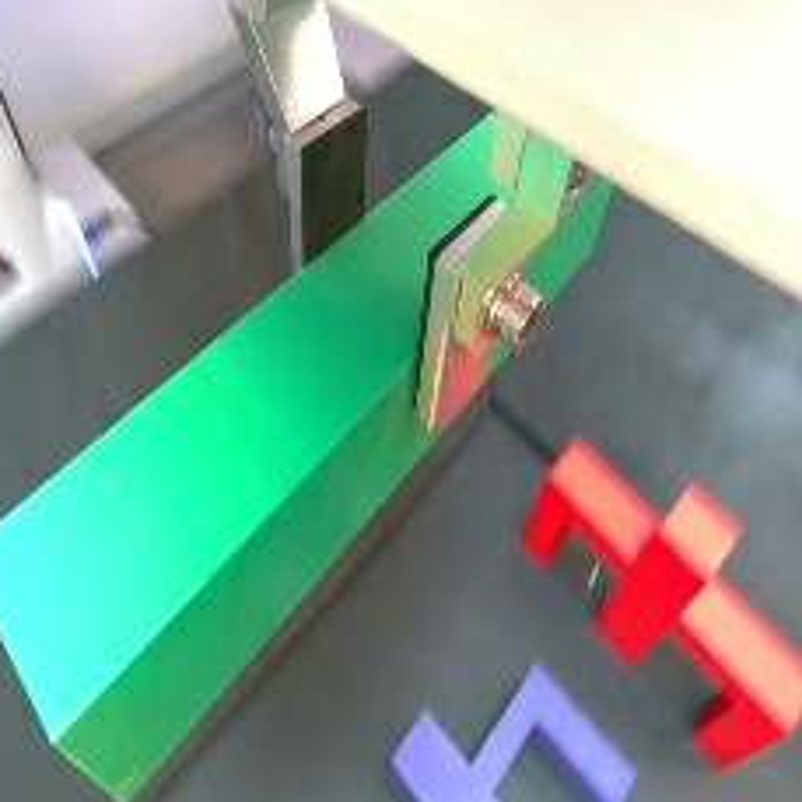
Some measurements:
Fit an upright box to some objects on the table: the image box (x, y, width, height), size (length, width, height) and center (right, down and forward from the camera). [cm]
- red plastic block: [599, 483, 143, 182]; [3.6, 3.2, 10.1]; [15.4, 9.1, 33.7] cm

